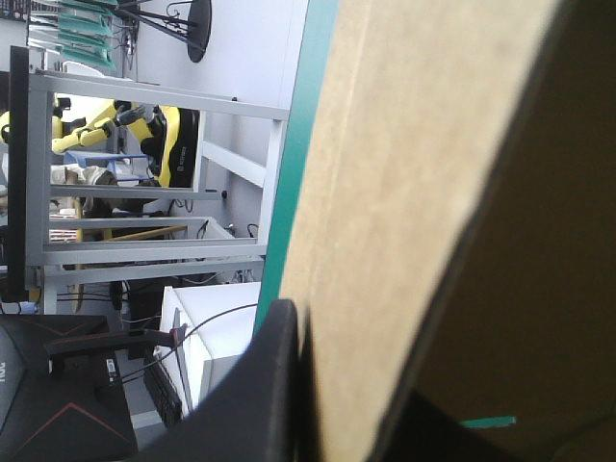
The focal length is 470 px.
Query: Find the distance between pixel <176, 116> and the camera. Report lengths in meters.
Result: 3.454 m
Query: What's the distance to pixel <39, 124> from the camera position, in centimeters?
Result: 175.9 cm
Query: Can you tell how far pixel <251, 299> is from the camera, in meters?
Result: 1.904 m
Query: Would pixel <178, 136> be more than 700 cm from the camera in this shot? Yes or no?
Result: no
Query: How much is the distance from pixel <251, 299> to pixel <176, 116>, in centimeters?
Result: 199.1 cm
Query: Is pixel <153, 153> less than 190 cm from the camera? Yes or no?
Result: no
